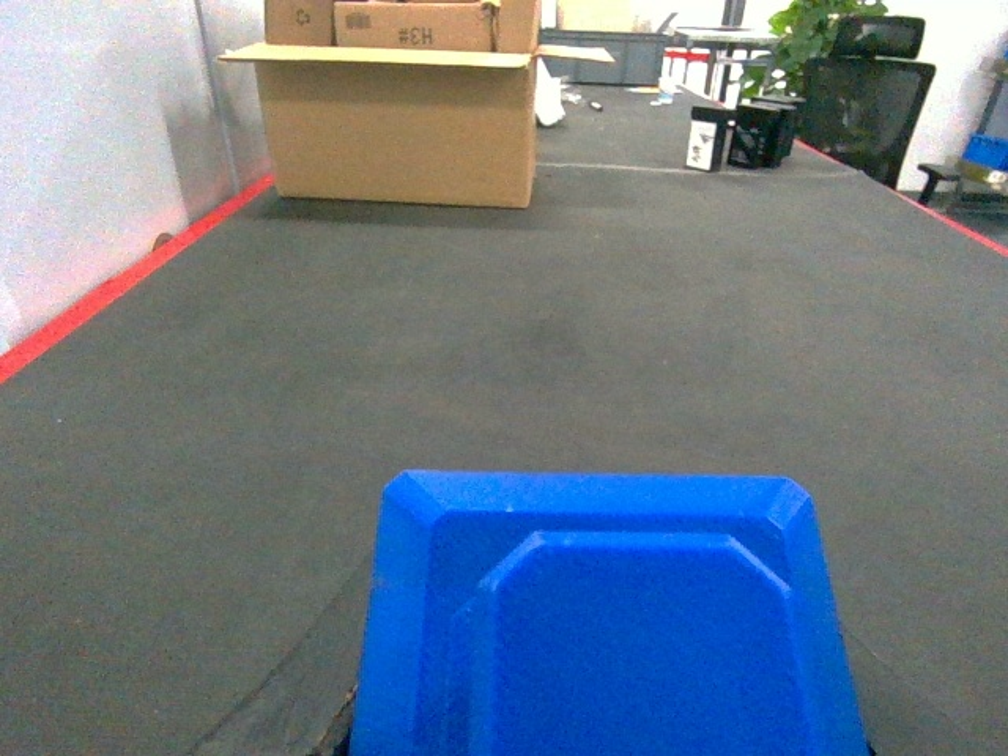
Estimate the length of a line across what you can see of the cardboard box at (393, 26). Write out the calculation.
Actual span ≈ 25.8 cm
Edges: (336, 26), (493, 26)
Span in pixels = 493 − 336 = 157 px
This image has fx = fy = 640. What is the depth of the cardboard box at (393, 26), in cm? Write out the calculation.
Distance from the camera = focal length × actual span / span in pixels = 640 × 25.8 / 157 = 105.2 cm
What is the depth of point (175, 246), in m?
0.946
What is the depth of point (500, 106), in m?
1.042
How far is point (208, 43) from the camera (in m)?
1.068
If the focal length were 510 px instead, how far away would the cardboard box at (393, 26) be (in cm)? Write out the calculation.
Distance from the camera = focal length × actual span / span in pixels = 510 × 25.8 / 157 = 83.8 cm
